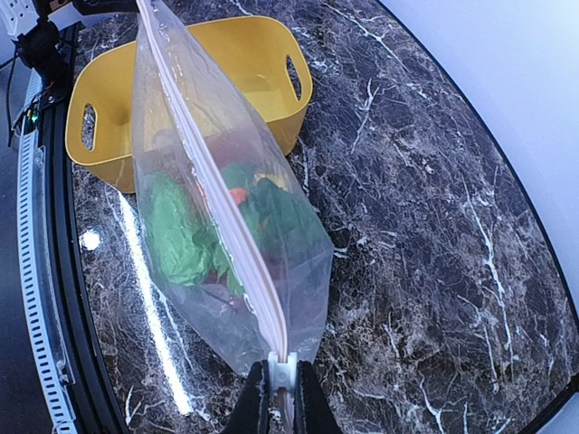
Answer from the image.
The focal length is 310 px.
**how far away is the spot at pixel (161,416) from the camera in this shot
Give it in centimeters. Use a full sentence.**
The camera is separated from the spot at pixel (161,416) by 31.4 cm.

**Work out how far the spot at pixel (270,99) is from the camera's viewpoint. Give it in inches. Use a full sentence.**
From the lens, the spot at pixel (270,99) is about 18.3 in away.

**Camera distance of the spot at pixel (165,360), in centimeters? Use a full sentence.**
The spot at pixel (165,360) has a depth from the camera of 34.0 cm.

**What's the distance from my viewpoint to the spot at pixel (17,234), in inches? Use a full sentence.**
The z-distance from the camera to the spot at pixel (17,234) is 15.1 in.

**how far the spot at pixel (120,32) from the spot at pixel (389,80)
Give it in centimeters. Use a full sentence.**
The estimated distance from the spot at pixel (389,80) to the spot at pixel (120,32) is 58.4 cm.

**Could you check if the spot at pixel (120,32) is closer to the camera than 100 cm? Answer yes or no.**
Yes.

